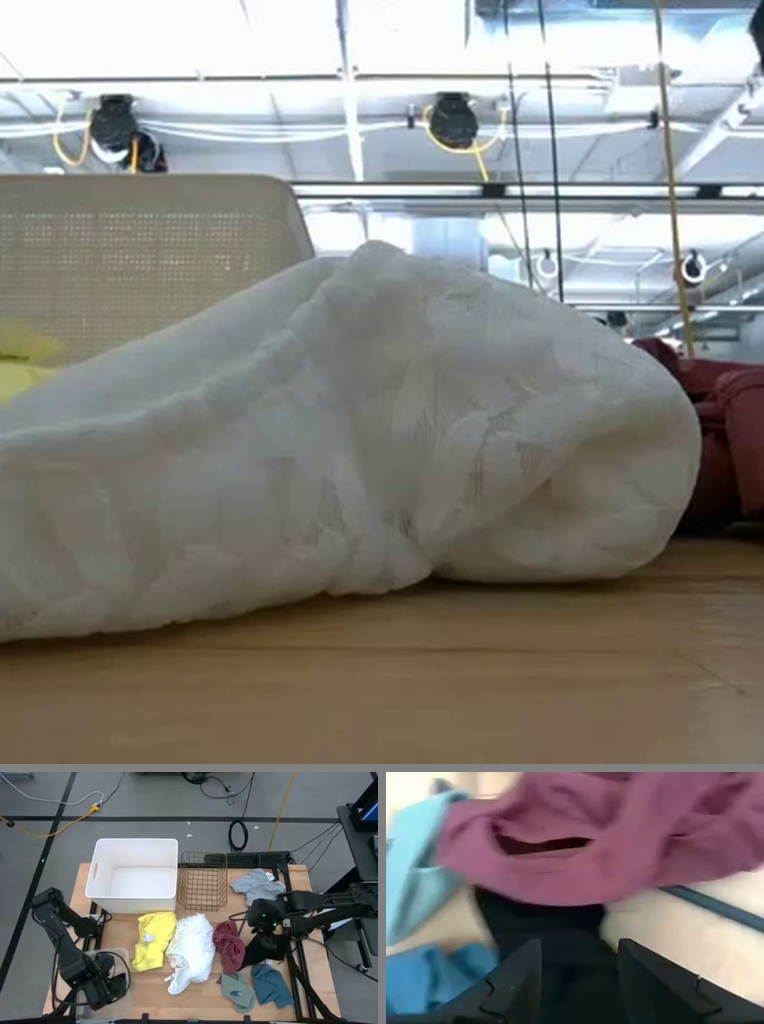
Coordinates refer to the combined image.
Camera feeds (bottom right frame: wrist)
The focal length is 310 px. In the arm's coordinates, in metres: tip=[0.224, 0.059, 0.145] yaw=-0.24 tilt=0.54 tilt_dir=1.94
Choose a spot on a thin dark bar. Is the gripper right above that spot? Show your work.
Thin dark bar: pixel (758, 919)
Going straight down, the gripper lands at: (620, 933)
Error right in the picture: about 0.097 m
Error up in the picture: about 0.010 m
Picture right, in the arm's axes = (cos(yaw), sin(yaw)) = (cos(-0.24), sin(-0.24)) = (0.971, -0.238)
Picture up, in the arm's axes = (-sin(yaw), cos(yaw)) = (0.238, 0.971)
Move = error right * picture right + error up * picture up = 0.097 * (0.971, -0.238) + 0.010 * (0.238, 0.971) = (0.097, -0.013) m
Target = tip + move = (0.224, 0.059) + (0.097, -0.013) = (0.321, 0.046) m
Length of the move = sqrt(0.097^2 + (-0.013)^2) = 0.098 m
Lined up (within 0.02 m)? 0.098 >= 0.02, so no
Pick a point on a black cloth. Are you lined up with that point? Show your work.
Black cloth: pixel (570, 940)
Going straight down, the gripper lands at: (620, 933)
Error right in the picture: about -0.028 m
Error up in the picture: about -0.003 m
Picture right, in the arm's axes = (cos(yaw), sin(yaw)) = (cos(-0.24), sin(-0.24)) = (0.971, -0.238)
Picture up, in the arm's axes = (-sin(yaw), cos(yaw)) = (0.238, 0.971)
Move = error right * picture right + error up * picture up = -0.028 * (0.971, -0.238) + (-0.003) * (0.238, 0.971) = (-0.028, 0.004) m
Target = tip + move = (0.224, 0.059) + (-0.028, 0.004) = (0.196, 0.063) m
Length of the move = sqrt((-0.028)^2 + 0.004^2) = 0.028 m
Lined up (within 0.02 m)? 0.028 >= 0.02, so no
